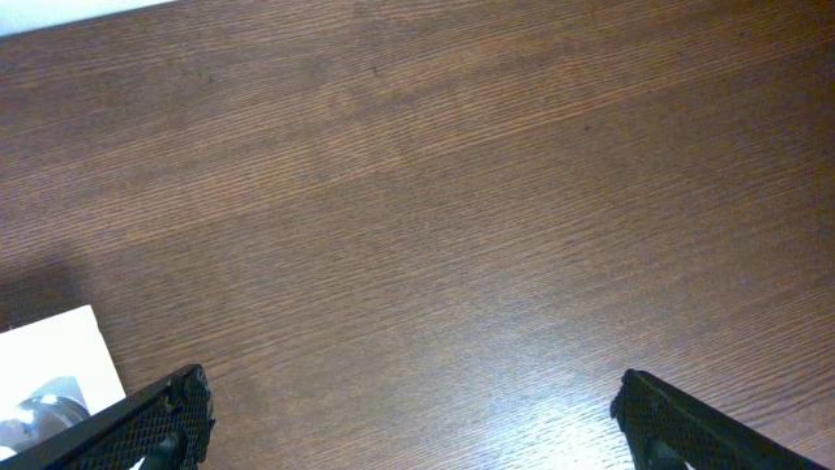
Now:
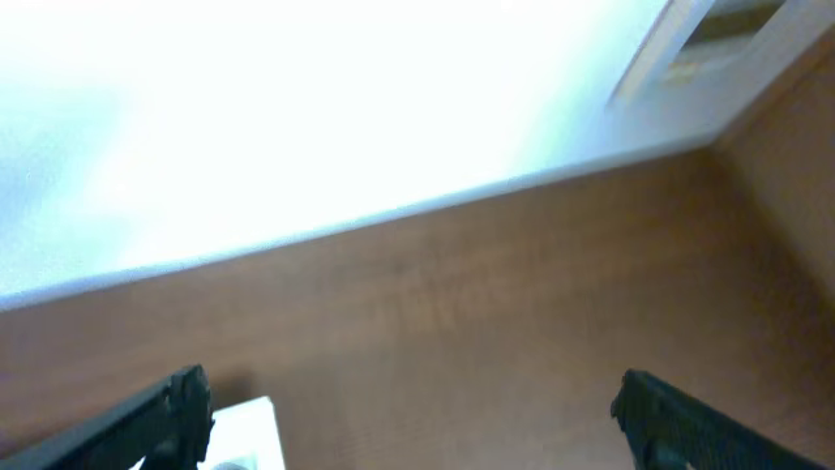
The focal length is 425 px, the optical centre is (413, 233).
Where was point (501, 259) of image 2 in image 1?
[479, 68]
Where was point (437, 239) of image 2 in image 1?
[376, 32]
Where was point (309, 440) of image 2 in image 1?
[187, 351]
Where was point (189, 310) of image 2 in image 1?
out of view
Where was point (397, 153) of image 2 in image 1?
out of view
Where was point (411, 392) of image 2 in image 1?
[338, 275]
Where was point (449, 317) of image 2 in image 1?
[395, 163]
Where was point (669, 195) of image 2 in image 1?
out of view
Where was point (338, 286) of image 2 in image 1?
[210, 113]
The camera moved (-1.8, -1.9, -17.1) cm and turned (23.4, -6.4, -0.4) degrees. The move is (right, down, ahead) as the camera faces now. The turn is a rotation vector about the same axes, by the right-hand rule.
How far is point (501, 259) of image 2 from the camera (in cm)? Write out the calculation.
In image 1: (479, 68)
Lens distortion: small
With the camera's turn undone = (479, 68) rotated by (-23.4, 6.4, 0.4) degrees = (524, 248)
Parallax in x = 524 - 501 = 23 px
Pixels from centre = 524 - 413 = 111 px
Depth = (focal length * move right - pixels from centre * move ahead) / parallax = (425 * (-1.8) - 111 * (-17.1)) / 23 = (-765 - (-1898.1)) / 23 = 1133.1 / 23 = 49.3 cm
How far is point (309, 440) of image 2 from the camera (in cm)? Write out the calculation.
In image 1: (187, 351)
Lens distortion: small
With the camera's turn undone = (187, 351) rotated by (-23.4, 6.4, 0.4) degrees = (201, 559)
Parallax in y = 559 - 440 = 119 px
Pixels from centre = 559 - 233 = 326 px
Depth = (focal length * move down - pixels from centre * move ahead) / parallax = (425 * (-1.9) - 326 * (-17.1)) / 119 = (-807.5 - (-5574.6)) / 119 = 4767.1 / 119 = 40.1 cm
